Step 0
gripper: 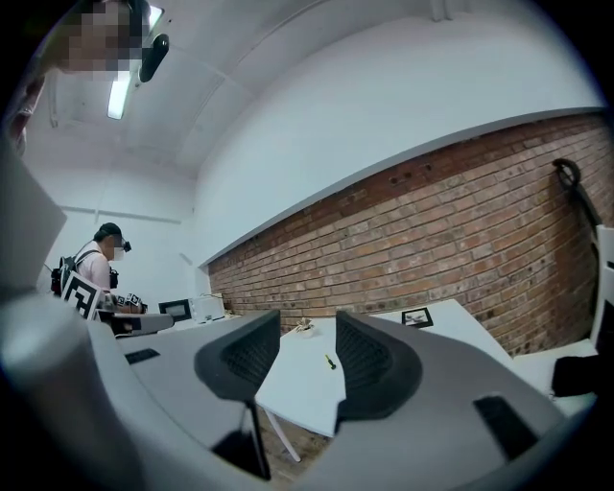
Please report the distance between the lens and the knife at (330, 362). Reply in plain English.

That's 35.7 centimetres.

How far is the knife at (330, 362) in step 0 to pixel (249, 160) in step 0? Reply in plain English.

Estimated: 143.2 centimetres.

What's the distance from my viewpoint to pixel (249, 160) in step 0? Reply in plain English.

About 110.4 centimetres.

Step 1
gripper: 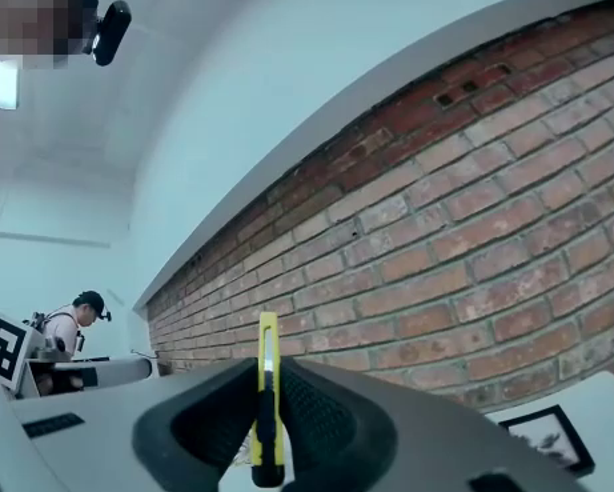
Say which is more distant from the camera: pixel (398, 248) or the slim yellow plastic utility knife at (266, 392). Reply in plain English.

Pixel (398, 248) sits farther back.

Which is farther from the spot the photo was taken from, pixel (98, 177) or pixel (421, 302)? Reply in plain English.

Pixel (98, 177), it's more distant.

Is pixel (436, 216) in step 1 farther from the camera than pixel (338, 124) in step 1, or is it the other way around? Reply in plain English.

Pixel (338, 124) in step 1, I'd say.

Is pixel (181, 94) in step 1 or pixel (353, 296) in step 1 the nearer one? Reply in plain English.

The closer one is pixel (353, 296) in step 1.

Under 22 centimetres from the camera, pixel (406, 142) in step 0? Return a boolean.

False

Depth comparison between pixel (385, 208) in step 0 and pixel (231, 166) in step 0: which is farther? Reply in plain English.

It's pixel (231, 166) in step 0.

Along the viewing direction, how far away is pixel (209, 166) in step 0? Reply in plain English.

Roughly 172.4 centimetres.

